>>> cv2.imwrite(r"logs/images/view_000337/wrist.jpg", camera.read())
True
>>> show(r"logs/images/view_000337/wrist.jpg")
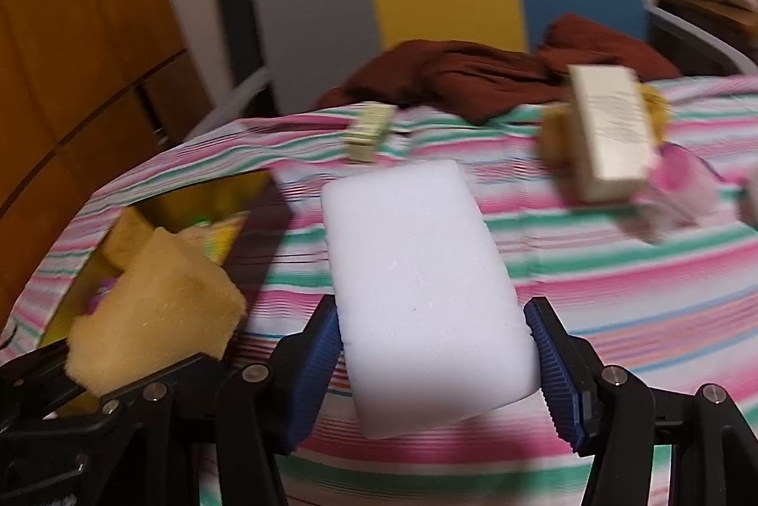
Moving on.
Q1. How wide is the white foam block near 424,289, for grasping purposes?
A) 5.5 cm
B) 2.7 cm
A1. A) 5.5 cm

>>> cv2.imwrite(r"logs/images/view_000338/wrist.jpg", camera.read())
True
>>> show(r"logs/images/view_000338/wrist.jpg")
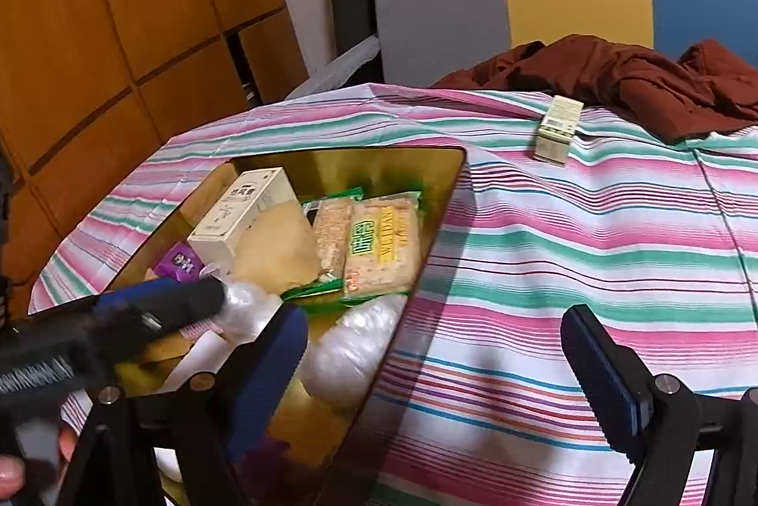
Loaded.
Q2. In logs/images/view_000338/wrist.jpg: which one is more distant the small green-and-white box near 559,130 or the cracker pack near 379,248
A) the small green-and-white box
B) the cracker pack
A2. A) the small green-and-white box

